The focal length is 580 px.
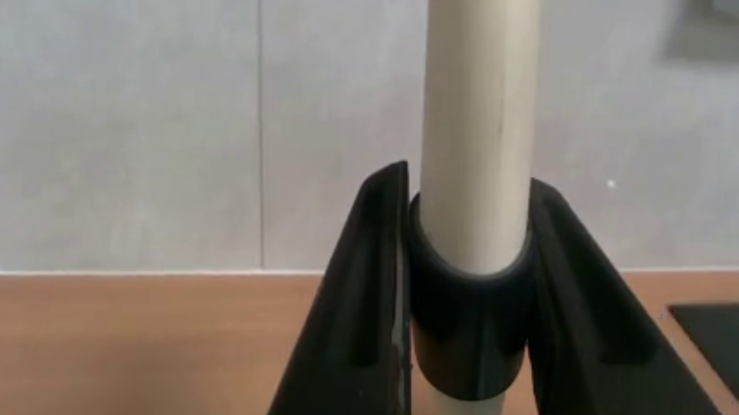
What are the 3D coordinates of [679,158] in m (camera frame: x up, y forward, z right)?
(0.062, 0.694, 0.394)

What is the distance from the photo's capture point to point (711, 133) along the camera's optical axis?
674 millimetres

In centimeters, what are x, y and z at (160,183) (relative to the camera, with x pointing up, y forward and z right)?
(2.7, 66.4, -23.0)

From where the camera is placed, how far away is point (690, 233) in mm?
768

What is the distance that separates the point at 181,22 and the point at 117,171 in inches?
7.36

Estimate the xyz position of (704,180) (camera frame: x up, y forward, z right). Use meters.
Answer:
(0.037, 0.721, 0.444)

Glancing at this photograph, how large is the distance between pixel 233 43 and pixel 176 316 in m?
0.29

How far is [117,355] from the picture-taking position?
1.867 feet

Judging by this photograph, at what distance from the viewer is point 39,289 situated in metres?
0.63

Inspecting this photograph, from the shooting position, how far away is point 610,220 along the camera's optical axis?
747 mm

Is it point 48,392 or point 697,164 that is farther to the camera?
point 697,164

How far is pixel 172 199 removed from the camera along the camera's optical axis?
0.68 metres

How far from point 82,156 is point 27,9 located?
155 mm

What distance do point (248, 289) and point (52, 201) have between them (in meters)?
0.23

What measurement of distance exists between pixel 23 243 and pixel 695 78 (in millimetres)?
790

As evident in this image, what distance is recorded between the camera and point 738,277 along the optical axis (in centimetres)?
78.1

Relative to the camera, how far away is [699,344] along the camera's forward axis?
25.08 inches

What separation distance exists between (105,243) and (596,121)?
592mm

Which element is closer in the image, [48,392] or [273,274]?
[48,392]

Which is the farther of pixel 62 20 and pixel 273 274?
pixel 273 274

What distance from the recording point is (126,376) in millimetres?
551
